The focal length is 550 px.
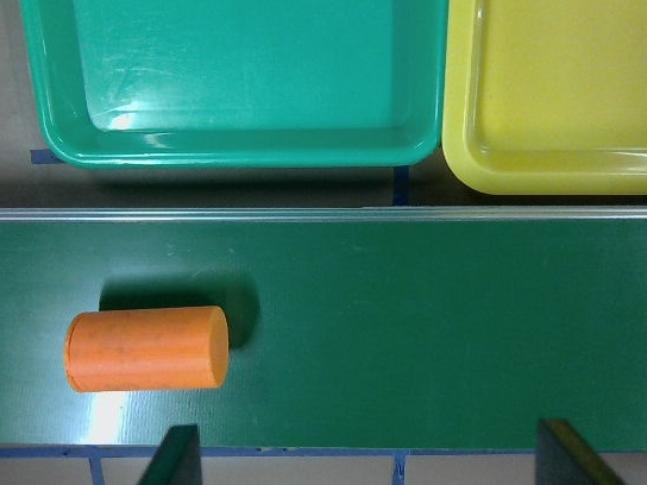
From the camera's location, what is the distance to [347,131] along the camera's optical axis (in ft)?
1.162

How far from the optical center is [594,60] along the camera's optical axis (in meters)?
0.337

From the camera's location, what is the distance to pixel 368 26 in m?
0.336

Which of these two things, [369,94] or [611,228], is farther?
[369,94]

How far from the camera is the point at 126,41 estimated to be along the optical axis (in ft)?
1.131

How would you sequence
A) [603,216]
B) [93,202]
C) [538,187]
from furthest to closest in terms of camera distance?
[93,202]
[538,187]
[603,216]

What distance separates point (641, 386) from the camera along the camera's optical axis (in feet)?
1.079

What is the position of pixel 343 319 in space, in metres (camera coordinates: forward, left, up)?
(0.324, -0.011, -0.045)

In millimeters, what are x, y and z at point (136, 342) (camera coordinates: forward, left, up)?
(297, 100, -54)

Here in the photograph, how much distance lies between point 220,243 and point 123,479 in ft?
0.858

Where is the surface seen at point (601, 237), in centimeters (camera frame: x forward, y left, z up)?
(30.4, -15.3, 0.3)

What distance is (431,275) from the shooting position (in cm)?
31.4

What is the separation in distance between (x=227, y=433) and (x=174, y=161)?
0.571 ft

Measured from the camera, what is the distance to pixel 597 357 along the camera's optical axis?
1.064 ft

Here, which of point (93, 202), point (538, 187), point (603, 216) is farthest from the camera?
point (93, 202)

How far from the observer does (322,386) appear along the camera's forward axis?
337 millimetres

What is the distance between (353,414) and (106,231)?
0.183 meters

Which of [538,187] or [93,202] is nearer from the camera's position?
[538,187]

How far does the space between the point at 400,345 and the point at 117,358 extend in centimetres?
15.9

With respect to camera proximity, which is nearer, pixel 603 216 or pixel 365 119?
pixel 603 216

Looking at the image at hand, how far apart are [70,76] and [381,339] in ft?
0.829

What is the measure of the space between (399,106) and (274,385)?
7.52 inches

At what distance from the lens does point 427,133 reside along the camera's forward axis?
0.334 m
